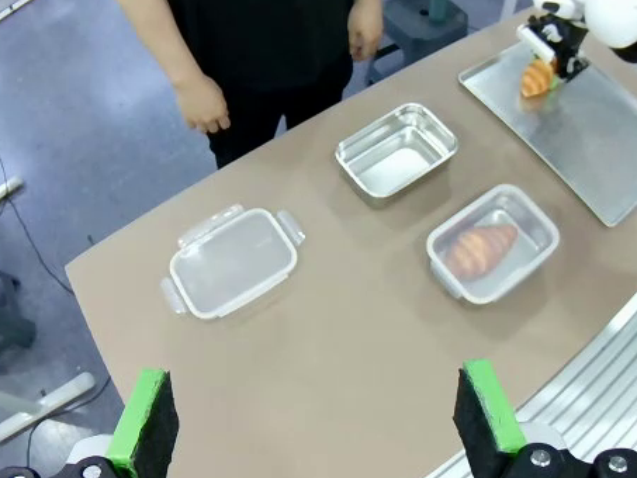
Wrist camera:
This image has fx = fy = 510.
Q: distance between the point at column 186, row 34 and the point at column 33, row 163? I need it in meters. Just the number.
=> 1.654
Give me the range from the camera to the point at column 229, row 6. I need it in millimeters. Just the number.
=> 741
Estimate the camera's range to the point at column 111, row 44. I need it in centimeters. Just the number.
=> 236.1
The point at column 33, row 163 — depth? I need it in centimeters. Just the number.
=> 205.6
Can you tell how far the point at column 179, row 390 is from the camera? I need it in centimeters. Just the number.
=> 70.9
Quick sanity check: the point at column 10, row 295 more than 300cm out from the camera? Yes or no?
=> no
